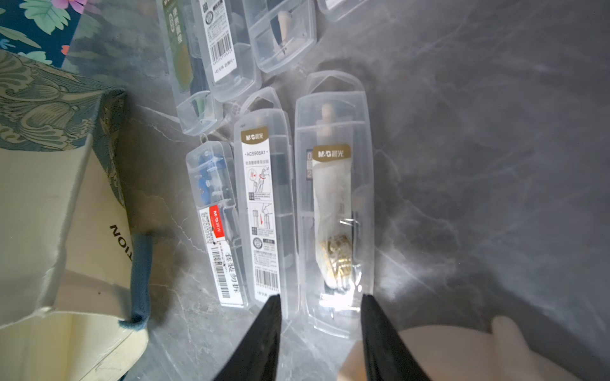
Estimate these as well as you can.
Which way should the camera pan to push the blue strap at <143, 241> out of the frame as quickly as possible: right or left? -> right
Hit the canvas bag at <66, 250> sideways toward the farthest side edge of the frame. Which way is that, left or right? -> right
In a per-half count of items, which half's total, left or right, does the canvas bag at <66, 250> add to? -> left
